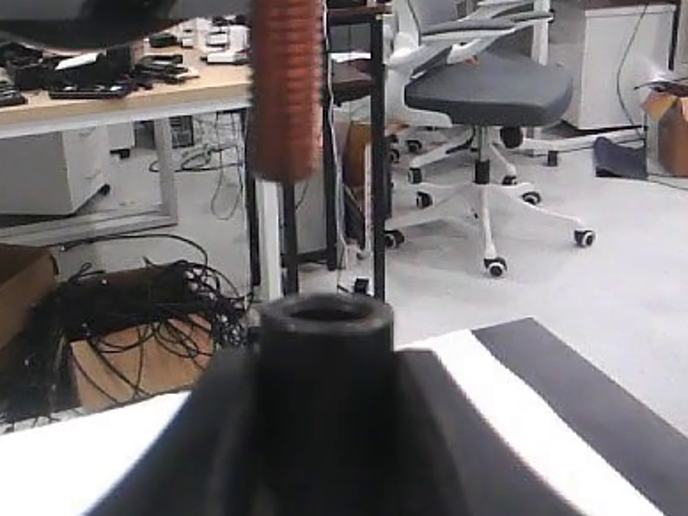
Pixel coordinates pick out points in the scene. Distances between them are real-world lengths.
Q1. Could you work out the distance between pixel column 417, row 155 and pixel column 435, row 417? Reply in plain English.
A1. That's roughly 311.3 centimetres.

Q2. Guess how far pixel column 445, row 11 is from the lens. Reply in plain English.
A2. Its depth is about 255.5 centimetres.

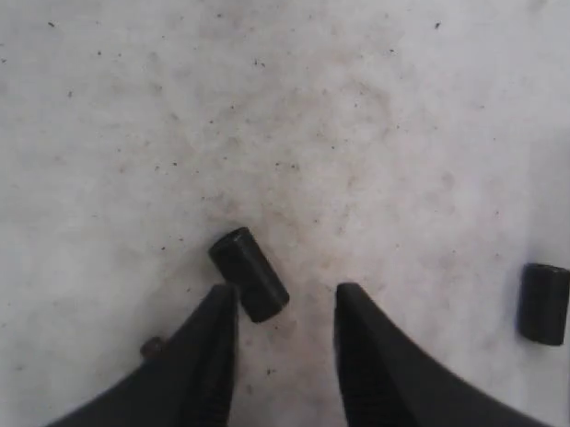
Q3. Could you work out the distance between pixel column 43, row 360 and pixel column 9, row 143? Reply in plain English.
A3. That's roughly 8.0 centimetres.

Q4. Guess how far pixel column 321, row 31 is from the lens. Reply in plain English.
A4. Its depth is about 18.5 centimetres.

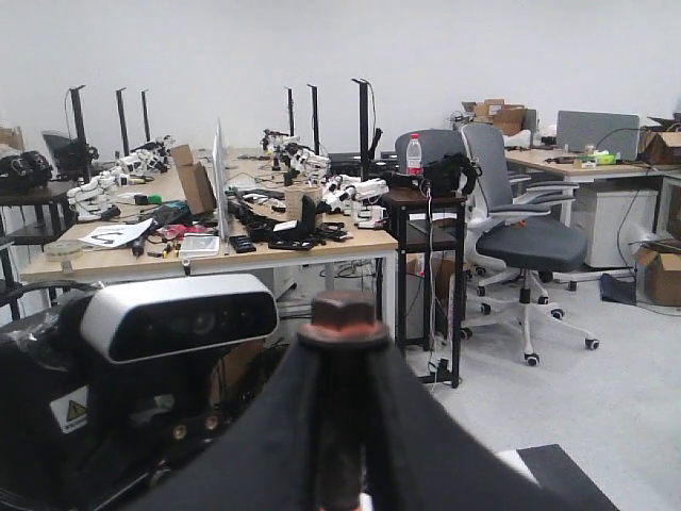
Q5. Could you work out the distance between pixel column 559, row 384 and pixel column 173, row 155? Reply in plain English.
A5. That's roughly 179.7 centimetres.

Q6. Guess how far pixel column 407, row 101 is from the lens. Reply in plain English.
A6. Its depth is about 420.9 centimetres.

